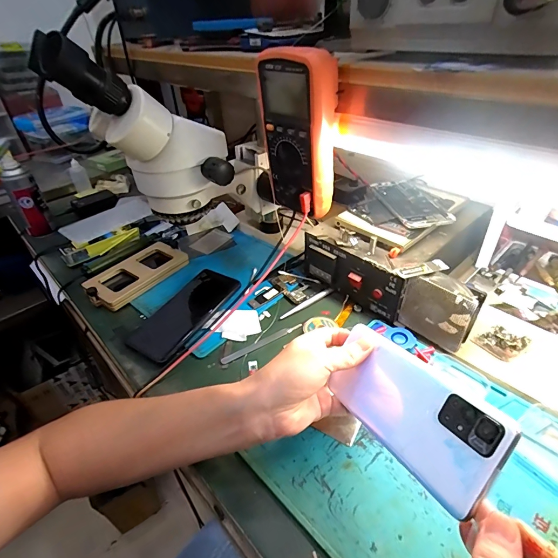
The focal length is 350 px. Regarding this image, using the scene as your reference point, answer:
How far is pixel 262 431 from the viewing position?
288 mm

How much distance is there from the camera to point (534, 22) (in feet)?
0.83

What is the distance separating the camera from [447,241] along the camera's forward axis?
1.567ft

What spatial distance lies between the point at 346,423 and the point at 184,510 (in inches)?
33.75

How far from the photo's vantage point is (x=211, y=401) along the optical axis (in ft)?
0.98

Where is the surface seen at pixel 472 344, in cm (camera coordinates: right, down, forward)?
(24.5, 8.3, 44.2)

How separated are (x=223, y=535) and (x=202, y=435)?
12.41 inches

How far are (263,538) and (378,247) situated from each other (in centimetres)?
33.9

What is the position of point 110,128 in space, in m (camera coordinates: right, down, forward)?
(-0.187, -0.168, 0.388)

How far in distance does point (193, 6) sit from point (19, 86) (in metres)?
0.57

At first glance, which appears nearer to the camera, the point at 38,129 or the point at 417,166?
the point at 417,166

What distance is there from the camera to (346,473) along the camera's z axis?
12.73 inches

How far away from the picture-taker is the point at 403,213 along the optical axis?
481 mm

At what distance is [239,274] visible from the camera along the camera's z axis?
23.92 inches

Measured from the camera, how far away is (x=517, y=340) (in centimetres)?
42.7

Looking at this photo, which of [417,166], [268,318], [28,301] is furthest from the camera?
[28,301]

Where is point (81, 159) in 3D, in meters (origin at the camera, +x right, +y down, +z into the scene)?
(-0.523, -0.316, 0.922)

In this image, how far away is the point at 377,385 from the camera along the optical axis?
0.35 meters

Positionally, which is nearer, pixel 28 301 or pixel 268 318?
pixel 268 318

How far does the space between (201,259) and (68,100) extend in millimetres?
826

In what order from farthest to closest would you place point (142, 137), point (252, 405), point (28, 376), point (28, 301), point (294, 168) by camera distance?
point (28, 376) > point (28, 301) > point (294, 168) > point (142, 137) > point (252, 405)

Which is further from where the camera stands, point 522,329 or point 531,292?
point 531,292

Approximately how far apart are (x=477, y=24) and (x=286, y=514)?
43.4 cm
